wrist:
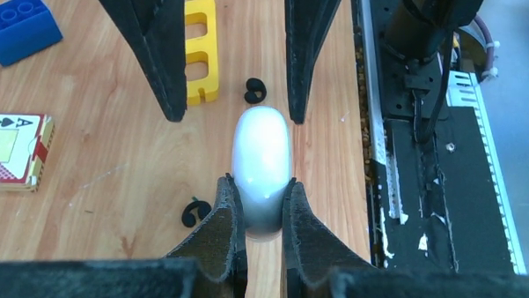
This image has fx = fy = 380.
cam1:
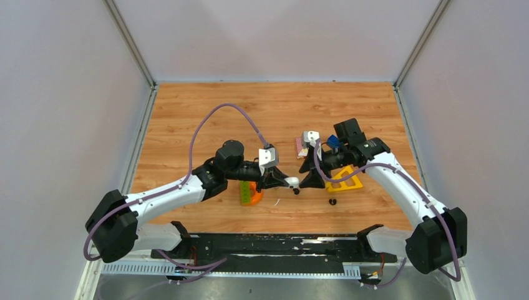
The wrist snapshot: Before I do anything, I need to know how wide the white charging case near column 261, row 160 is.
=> 0.9 inches
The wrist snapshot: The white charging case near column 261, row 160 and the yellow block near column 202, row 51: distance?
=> 11.0 inches
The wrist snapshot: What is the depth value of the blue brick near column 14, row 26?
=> 13.7 inches
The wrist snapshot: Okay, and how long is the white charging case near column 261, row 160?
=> 2.0 inches
